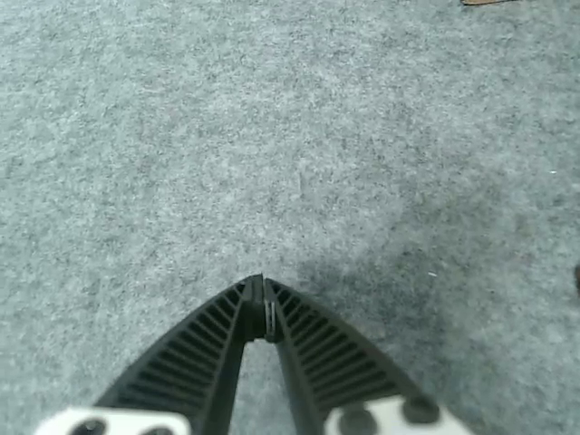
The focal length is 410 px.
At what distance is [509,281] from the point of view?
0.17 meters

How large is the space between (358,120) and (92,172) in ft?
0.46

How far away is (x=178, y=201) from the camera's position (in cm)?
20.0

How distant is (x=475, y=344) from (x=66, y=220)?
7.57 inches

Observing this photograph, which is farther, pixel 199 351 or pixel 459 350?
pixel 459 350

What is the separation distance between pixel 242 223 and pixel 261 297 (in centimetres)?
7.9

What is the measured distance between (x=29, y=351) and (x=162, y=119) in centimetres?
12.7

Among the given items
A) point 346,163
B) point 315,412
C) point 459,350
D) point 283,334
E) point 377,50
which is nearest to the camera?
point 315,412

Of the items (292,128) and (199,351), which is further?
(292,128)

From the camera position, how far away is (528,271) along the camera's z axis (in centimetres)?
17.2

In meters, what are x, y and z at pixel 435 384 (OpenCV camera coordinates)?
(0.056, 0.064, 0.157)

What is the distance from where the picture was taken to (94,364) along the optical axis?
0.17 meters

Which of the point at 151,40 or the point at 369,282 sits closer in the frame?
the point at 369,282

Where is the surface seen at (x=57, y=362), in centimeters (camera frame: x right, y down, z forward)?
(-9.7, 6.1, 17.2)

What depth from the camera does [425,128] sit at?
0.21 meters

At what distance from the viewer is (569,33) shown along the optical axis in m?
0.23

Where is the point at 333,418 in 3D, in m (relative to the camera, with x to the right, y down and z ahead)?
(0.008, 0.036, 0.074)

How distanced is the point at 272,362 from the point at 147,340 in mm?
54

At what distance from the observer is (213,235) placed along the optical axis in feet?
0.63

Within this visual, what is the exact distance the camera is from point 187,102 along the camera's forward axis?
0.23 m

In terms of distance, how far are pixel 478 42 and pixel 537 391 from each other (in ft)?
0.59

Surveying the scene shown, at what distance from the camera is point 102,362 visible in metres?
0.17

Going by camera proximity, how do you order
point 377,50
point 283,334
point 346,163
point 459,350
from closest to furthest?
point 283,334 → point 459,350 → point 346,163 → point 377,50
